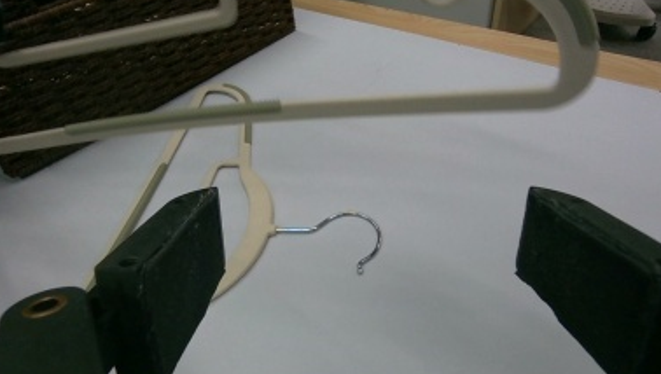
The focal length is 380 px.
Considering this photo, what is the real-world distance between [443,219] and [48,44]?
36.4 centimetres

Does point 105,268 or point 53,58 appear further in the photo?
point 53,58

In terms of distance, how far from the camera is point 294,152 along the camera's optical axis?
344 millimetres

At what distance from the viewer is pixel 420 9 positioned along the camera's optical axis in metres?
1.555

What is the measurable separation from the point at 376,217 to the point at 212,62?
298mm

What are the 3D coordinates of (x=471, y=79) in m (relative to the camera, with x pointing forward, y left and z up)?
(0.389, -0.146, 0.111)

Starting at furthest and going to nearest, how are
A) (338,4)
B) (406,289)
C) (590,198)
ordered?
(338,4) → (590,198) → (406,289)

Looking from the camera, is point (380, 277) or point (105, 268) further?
point (380, 277)

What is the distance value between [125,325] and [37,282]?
0.282 metres

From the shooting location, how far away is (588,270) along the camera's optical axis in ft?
0.247

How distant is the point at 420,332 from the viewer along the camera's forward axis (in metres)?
0.216

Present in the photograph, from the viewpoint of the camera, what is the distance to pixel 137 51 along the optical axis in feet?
1.273

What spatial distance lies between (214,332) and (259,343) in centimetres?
3.1

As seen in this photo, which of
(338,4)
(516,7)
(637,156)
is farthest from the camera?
(516,7)

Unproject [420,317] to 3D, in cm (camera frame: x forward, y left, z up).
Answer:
(22.3, -5.3, -7.7)

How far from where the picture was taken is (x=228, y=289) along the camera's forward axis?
25.4 cm

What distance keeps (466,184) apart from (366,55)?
9.23 inches

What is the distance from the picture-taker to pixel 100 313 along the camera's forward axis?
0.064m

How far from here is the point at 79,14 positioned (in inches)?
13.44

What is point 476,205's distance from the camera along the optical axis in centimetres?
27.5

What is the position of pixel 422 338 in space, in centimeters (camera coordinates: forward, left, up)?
(21.4, -5.2, -8.6)

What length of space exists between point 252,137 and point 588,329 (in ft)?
1.077

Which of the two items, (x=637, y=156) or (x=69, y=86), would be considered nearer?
(x=637, y=156)
